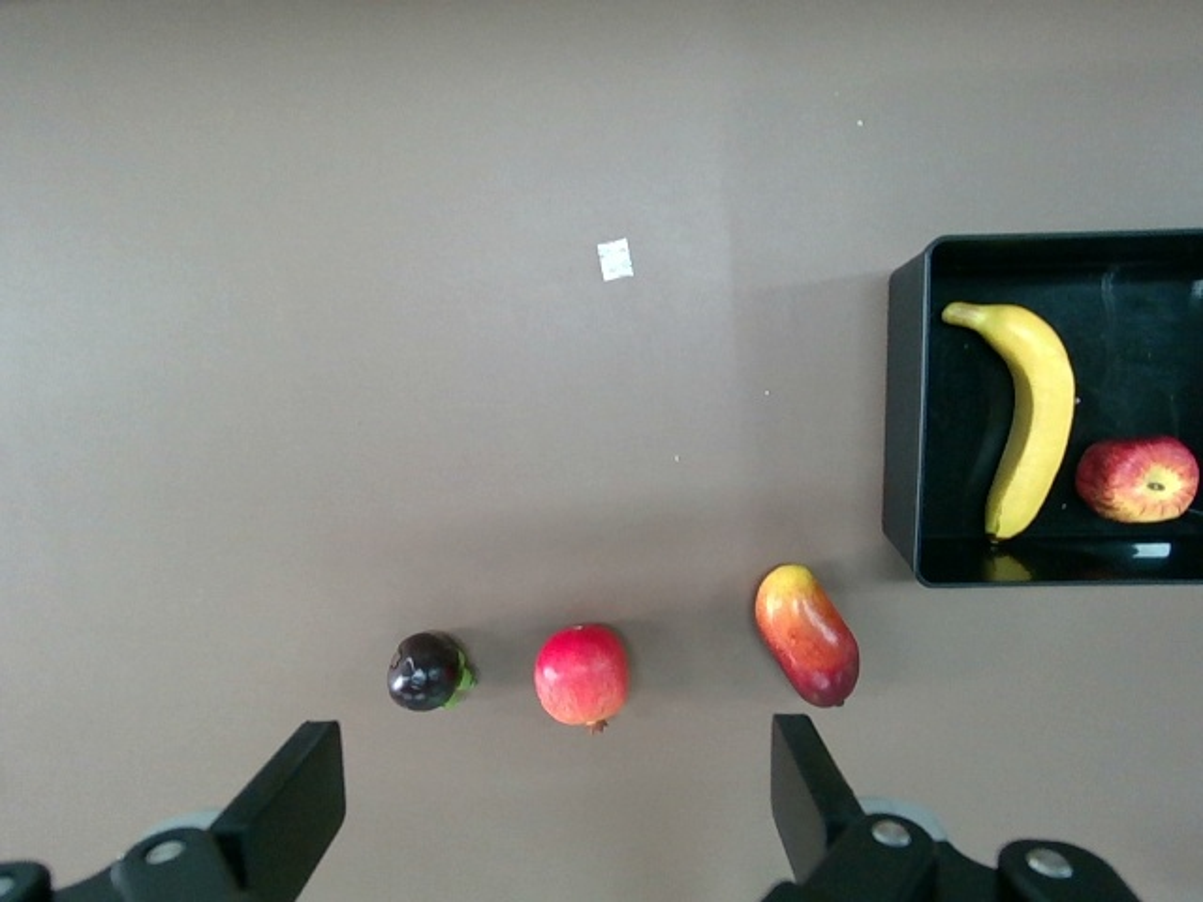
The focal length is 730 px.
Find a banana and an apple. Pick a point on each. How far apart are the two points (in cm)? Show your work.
Banana: at (1012, 329), depth ≈ 54.7 cm
Apple: at (1134, 480), depth ≈ 53.3 cm
Difference across the image ≈ 14.1 cm
Depth difference = 54.7 − 53.3 = 1.4 cm
Total distance = √(difference across the image² + depth difference²) = √(14.1² + 1.4²) = 14.2 cm
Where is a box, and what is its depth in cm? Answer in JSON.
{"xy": [1117, 292], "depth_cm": 57.2}
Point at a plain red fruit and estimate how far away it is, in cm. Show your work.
Location: (583, 675)
Edge pixels: (581, 624), (581, 724)
Span in pixels = 724 − 624 = 100 px
Physical span ≈ 7.6 cm
Depth = focal length × physical span ÷ span in pixels = 730 × 7.6 ÷ 100 = 55.5 cm
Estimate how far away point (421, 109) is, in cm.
57.0
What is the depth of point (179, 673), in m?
0.65
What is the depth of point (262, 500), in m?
0.62
